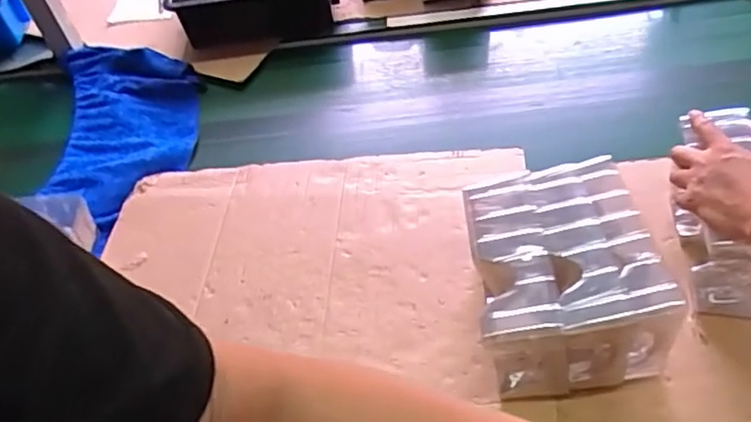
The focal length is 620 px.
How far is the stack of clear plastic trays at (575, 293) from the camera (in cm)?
61.5
